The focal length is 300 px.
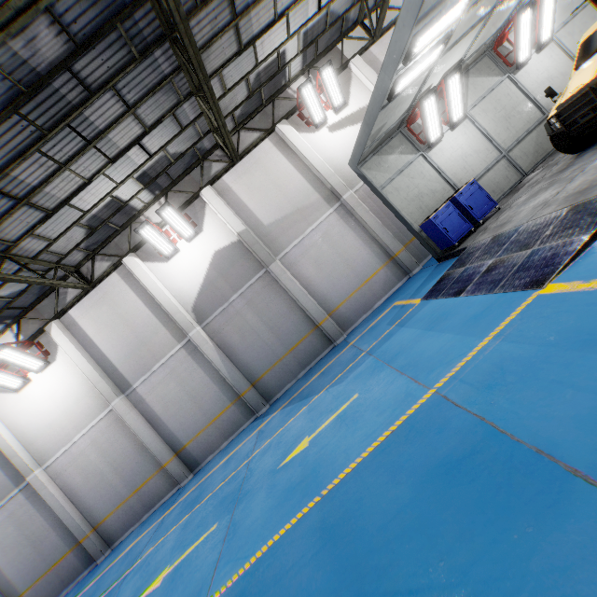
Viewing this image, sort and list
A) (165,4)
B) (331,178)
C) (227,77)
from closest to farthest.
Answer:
(165,4) → (227,77) → (331,178)

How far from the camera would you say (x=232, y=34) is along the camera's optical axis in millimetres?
8633

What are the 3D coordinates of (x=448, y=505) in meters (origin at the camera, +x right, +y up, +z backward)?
(1.21, -1.66, -2.40)

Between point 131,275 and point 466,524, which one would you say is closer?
point 466,524

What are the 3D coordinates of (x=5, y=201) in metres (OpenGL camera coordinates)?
(-7.62, 2.51, -7.76)

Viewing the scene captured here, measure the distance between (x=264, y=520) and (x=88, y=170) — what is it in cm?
1005

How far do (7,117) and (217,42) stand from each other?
5616mm

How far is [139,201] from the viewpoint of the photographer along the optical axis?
37.7ft

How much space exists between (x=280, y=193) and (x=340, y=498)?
35.2 feet

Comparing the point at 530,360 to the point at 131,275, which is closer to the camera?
the point at 530,360

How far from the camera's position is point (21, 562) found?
11234mm

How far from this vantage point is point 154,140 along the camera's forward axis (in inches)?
380

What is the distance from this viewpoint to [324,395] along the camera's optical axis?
289 inches

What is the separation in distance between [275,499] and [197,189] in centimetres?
1110

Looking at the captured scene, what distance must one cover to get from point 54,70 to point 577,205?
1027 cm

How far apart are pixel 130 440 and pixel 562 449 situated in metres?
13.3

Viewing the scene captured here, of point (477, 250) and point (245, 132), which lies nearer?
point (477, 250)

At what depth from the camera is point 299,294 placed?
11.5 meters

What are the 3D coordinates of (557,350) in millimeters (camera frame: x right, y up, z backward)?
(2513, -503, -2898)

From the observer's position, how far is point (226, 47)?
8.82 meters

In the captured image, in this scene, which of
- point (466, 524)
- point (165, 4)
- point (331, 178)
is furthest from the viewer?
point (331, 178)

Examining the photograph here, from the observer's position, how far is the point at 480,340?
13.3ft

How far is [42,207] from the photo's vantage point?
863 centimetres
